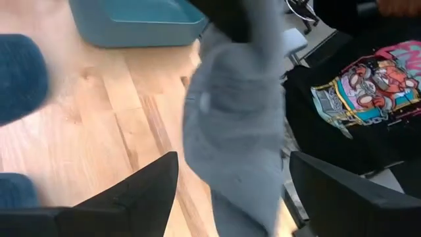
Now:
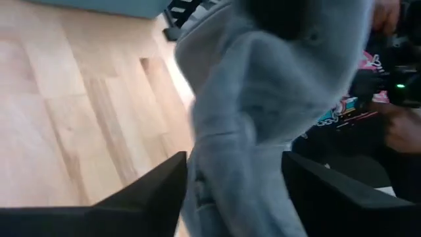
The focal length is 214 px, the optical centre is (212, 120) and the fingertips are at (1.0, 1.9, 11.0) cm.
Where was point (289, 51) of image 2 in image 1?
[241, 51]
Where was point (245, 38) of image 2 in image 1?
[214, 49]
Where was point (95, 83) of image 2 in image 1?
[147, 99]
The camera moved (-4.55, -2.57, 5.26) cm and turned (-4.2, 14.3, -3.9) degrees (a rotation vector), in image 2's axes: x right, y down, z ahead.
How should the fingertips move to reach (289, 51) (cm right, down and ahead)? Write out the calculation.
Match in image 1: (241, 51)
Lens distortion: small
Corrected for the turn = (241, 51) rotated by (4.2, -14.3, 3.9) degrees = (193, 34)
Parallax in x = 193 - 289 = -96 px
Pixels from centre = 193 - 212 = -19 px
Depth = (focal length * move right - pixels from centre * move ahead) / parallax = (214 * (-4.55) - (-19) * 5.26) / (-96) = (-973.7 - (-99.94)) / (-96) = -873.76 / (-96) = 9.1 cm
Right of the camera = (x - centre x) * depth / focal length = (289 - 212) * 9.1 / 214 = 3.3 cm
Down from the camera = (y - centre y) * depth / focal length = (51 - 120) * 9.1 / 214 = -2.9 cm
From the fingertips = (right, down, depth) - fingertips = (3.3, -2.9, 9.1) - (1.0, 1.9, 11.0) = (2.3, -4.8, -1.9) cm
Between the fingers? no
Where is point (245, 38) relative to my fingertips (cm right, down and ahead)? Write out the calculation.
Match in image 1: (214, 49)
Lens distortion: small
Corrected for the turn = (214, 49) rotated by (4.2, -14.3, 3.9) degrees = (165, 27)
Parallax in x = 165 - 245 = -80 px
Pixels from centre = 165 - 212 = -47 px
Depth = (focal length * move right - pixels from centre * move ahead) / parallax = (214 * (-4.55) - (-47) * 5.26) / (-80) = (-973.7 - (-247.22)) / (-80) = -726.48 / (-80) = 9.1 cm
Right of the camera = (x - centre x) * depth / focal length = (245 - 212) * 9.1 / 214 = 1.4 cm
Down from the camera = (y - centre y) * depth / focal length = (38 - 120) * 9.1 / 214 = -3.5 cm
From the fingertips = (right, down, depth) - fingertips = (1.4, -3.5, 9.1) - (1.0, 1.9, 11.0) = (0.4, -5.4, -1.9) cm
Between the fingers? no
